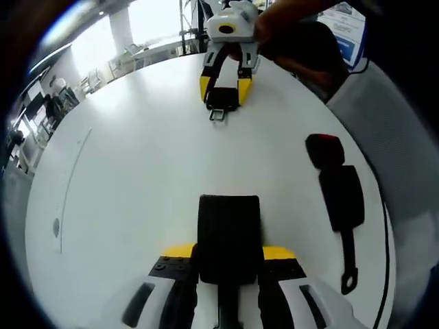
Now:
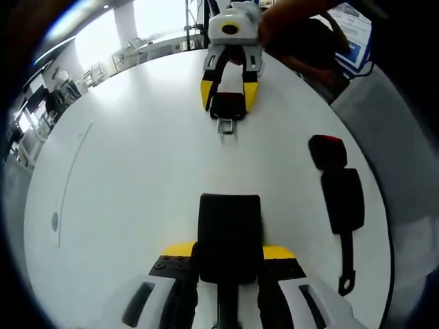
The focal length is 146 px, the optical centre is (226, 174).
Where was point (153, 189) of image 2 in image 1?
[152, 193]
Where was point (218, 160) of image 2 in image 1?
[215, 162]
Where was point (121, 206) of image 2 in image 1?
[121, 210]
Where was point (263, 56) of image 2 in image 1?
[259, 58]
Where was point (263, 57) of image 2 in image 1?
[259, 59]
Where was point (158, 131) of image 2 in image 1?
[156, 136]
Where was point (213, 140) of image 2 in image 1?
[210, 143]
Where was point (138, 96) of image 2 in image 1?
[136, 102]
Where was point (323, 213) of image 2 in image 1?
[322, 211]
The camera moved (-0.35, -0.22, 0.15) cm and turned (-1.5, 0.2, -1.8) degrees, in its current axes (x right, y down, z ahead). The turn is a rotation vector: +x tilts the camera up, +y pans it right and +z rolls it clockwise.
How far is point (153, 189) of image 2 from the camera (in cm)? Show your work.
In image 1: (152, 193)
Lens distortion: too large to triangulate
Depth by eye ≈ 15.1 cm
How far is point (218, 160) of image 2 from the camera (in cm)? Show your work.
In image 1: (215, 162)
Lens distortion: small
Without the rotation = (215, 162) rotated by (1.5, -0.2, 1.8) degrees = (215, 158)
Parallax in x = 215 - 218 = -3 px, too small to triangulate
Depth by eye ≈ 16.8 cm
